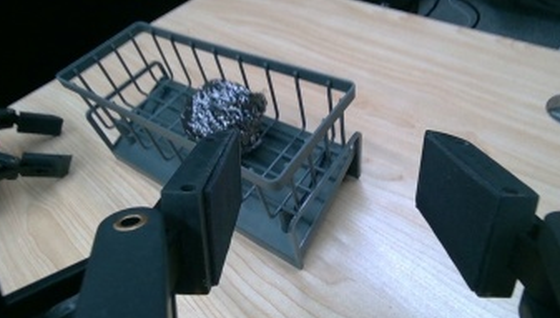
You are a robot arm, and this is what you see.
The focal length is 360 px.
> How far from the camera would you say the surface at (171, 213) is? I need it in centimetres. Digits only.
7
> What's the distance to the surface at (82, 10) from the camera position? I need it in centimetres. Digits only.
76
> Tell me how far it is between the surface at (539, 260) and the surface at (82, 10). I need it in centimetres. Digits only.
90
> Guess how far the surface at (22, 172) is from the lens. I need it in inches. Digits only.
13
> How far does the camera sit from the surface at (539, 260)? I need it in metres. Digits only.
0.06
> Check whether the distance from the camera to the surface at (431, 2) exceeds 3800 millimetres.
No
